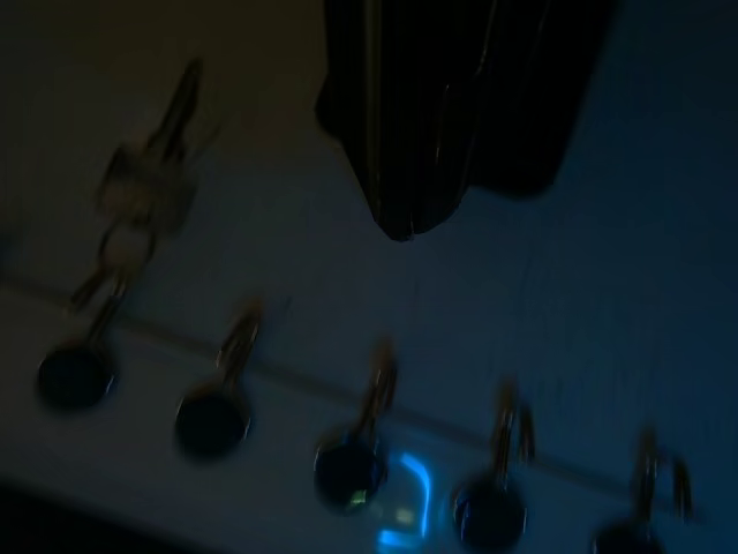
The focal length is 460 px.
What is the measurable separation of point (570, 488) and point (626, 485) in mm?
18

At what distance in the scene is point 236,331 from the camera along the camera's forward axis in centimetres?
14.6

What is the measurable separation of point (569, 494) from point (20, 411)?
7.13 inches

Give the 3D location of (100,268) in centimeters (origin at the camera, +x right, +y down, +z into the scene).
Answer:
(-8.5, -0.5, 14.3)

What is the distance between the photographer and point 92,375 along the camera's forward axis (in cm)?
14.5

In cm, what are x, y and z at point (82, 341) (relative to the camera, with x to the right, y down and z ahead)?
(-9.2, 1.8, 14.6)

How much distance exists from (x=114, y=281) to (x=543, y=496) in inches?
6.06

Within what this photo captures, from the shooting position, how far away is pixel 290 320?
0.14 metres

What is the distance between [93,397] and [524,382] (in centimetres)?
13.8

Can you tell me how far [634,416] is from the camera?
0.480 ft

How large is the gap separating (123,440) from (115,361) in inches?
1.03

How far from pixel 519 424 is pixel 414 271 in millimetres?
60

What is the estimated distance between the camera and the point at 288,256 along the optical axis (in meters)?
0.14

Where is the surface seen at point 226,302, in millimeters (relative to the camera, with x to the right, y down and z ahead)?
(-45, 6, 145)

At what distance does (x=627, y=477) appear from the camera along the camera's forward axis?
14.6 centimetres

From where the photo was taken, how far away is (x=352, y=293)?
145 mm

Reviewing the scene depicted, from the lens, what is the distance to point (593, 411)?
0.481ft

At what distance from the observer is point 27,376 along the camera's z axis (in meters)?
0.15
